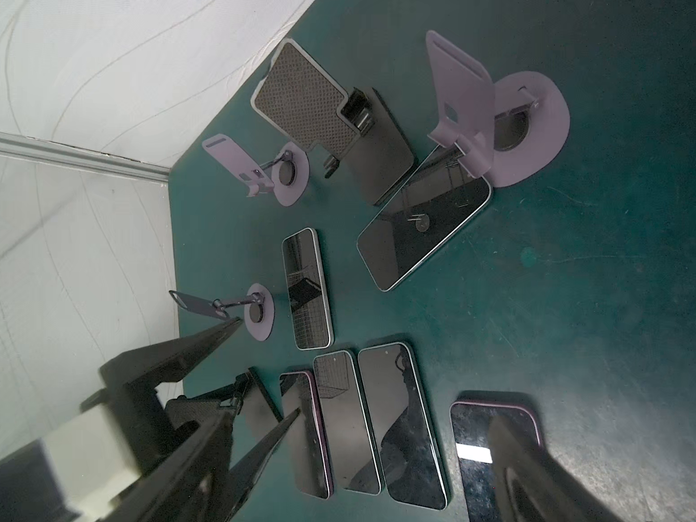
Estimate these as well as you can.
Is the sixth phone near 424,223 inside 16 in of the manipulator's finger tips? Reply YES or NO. YES
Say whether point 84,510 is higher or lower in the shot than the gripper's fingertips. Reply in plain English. Point 84,510 is lower in the shot.
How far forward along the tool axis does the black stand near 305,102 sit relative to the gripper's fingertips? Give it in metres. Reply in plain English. Along the tool axis, the black stand near 305,102 sits beyond the tool tip by 0.235 m.
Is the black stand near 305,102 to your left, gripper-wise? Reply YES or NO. YES
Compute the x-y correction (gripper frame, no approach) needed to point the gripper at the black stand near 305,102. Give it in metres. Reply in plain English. The in-plane displacement from the gripper axis to the black stand near 305,102 amounts to 0.044 m to the left and 0.084 m up.
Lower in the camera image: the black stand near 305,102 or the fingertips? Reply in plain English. In the camera image, the fingertips appear lower than the black stand near 305,102.
